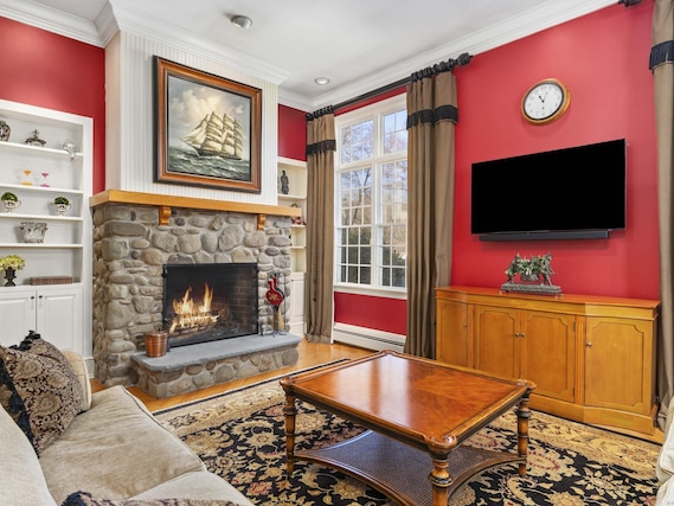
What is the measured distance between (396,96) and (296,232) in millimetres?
2184

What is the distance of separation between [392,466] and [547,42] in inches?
139

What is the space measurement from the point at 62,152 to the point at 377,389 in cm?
338

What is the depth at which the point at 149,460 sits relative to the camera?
137cm

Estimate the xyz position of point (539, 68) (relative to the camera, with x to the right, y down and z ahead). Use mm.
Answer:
(1747, -1596, 3523)

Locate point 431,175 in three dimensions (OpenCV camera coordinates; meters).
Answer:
(0.96, -0.78, 4.13)

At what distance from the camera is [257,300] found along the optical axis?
4.25m

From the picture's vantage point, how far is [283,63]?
171 inches

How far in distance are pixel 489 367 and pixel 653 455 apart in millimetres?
1132

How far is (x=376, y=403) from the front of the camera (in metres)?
1.88

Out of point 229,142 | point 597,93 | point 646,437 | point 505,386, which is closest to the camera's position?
point 505,386

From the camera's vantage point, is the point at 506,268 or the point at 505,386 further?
the point at 506,268

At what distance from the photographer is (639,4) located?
9.81ft

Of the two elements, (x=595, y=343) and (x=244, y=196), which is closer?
(x=595, y=343)

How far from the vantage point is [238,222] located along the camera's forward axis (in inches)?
162

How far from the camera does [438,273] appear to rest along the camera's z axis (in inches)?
157

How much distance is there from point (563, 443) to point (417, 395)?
1.19 meters

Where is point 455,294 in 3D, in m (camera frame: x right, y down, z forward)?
(1.03, 0.36, 3.55)

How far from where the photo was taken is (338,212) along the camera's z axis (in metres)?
5.29

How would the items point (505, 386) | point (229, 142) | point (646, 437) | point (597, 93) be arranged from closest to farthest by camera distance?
point (505, 386) < point (646, 437) < point (597, 93) < point (229, 142)

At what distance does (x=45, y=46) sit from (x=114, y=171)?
1.17 metres

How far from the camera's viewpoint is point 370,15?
11.4 feet

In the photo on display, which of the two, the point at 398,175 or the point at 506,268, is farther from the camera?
the point at 398,175
